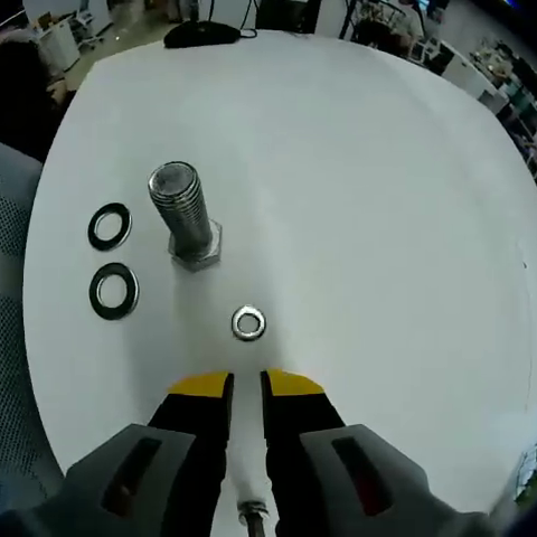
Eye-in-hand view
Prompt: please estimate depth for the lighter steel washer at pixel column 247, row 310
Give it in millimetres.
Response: 136mm

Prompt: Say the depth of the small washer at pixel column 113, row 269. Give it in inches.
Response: 5.5in

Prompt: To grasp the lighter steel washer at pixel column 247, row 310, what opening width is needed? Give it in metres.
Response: 0.019m

